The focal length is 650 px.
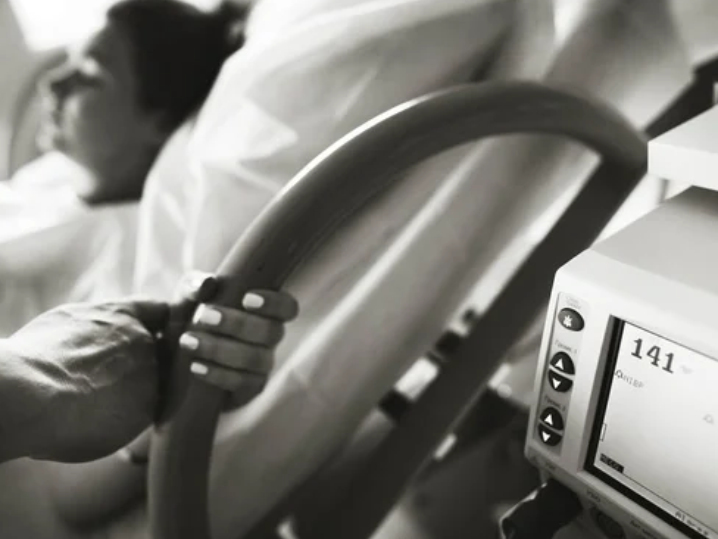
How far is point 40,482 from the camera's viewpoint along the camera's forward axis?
0.53 m

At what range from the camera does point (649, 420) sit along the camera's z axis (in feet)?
1.37

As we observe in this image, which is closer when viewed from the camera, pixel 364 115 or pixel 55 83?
pixel 364 115

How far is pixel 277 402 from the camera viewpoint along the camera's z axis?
22.9 inches

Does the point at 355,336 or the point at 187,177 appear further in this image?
the point at 187,177

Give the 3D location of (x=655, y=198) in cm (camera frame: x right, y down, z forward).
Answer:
(34, -8, 74)

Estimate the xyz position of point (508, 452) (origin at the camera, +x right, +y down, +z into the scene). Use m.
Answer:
(0.20, 0.25, 0.90)

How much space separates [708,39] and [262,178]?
1.59ft

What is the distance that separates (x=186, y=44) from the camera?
90cm

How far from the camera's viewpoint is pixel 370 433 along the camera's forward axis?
0.72 meters

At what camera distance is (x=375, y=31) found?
22.3 inches

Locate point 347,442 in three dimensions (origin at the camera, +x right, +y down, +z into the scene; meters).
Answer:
(-0.01, 0.18, 0.69)

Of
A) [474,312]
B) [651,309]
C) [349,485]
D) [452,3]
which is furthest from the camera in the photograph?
[474,312]

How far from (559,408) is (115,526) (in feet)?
1.37

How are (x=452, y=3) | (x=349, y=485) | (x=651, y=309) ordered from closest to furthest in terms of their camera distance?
(x=651, y=309), (x=452, y=3), (x=349, y=485)

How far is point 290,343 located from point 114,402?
0.61ft

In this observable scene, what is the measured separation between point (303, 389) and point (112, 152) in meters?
0.53

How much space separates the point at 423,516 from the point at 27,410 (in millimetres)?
553

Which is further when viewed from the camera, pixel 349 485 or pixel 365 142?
pixel 349 485

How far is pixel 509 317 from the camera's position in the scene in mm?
684

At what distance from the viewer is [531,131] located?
538 mm

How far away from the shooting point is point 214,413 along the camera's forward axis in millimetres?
455

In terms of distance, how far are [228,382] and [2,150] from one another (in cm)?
87
